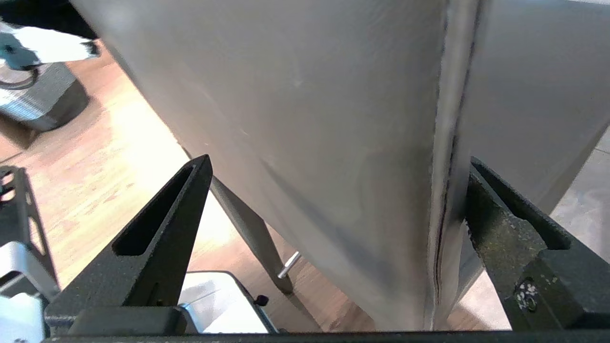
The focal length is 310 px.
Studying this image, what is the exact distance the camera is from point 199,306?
59.2 centimetres

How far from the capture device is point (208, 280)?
0.618 meters

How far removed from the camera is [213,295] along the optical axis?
0.597m
